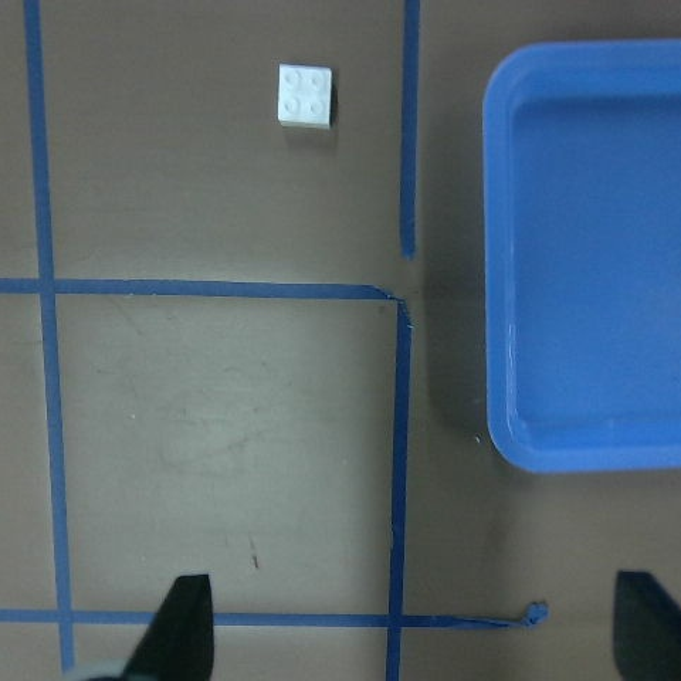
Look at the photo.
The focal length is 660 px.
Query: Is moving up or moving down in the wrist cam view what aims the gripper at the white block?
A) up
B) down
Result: A)
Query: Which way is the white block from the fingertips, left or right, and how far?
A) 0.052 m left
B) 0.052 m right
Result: A)
